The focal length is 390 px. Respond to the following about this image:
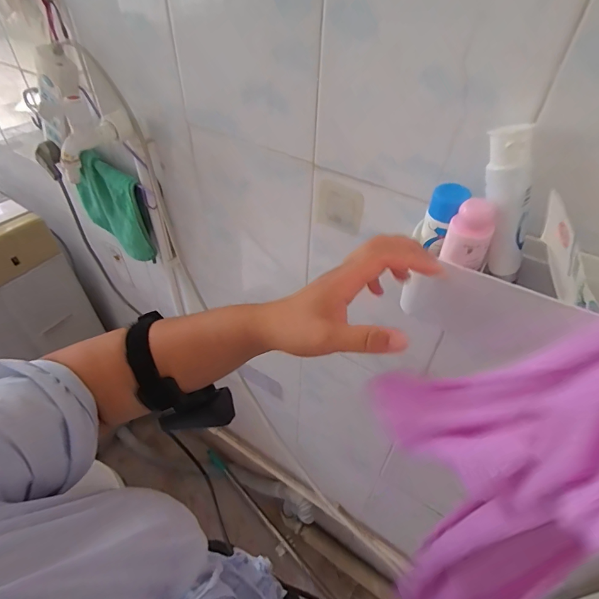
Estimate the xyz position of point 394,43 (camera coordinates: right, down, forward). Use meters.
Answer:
(0.081, -0.220, 0.336)

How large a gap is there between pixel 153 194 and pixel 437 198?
0.442 meters

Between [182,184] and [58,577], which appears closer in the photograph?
[58,577]

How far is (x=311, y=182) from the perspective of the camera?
468 mm

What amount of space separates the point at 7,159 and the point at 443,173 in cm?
107.2

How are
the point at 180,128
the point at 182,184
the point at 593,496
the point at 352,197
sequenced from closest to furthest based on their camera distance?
the point at 593,496 < the point at 352,197 < the point at 180,128 < the point at 182,184

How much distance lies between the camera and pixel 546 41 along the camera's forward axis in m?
0.279

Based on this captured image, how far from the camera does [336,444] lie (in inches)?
32.40

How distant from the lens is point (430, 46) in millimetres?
323

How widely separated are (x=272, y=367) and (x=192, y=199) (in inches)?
14.78

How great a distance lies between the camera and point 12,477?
9.65 inches

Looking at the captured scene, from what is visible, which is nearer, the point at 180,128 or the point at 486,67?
the point at 486,67

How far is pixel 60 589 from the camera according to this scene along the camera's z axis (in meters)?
0.193

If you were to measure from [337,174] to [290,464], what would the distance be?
78.3 centimetres

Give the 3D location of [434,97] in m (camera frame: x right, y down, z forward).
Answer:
(0.118, -0.176, 0.341)

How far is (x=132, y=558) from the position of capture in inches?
9.07

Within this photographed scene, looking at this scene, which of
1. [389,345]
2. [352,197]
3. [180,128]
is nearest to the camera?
[389,345]

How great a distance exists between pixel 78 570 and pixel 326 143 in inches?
15.96

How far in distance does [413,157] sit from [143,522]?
377 mm

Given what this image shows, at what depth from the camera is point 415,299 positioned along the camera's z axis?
0.383 m

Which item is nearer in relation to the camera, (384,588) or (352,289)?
(352,289)

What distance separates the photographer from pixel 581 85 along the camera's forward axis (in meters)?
0.282

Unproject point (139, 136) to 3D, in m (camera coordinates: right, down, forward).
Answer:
(-0.231, -0.235, 0.566)
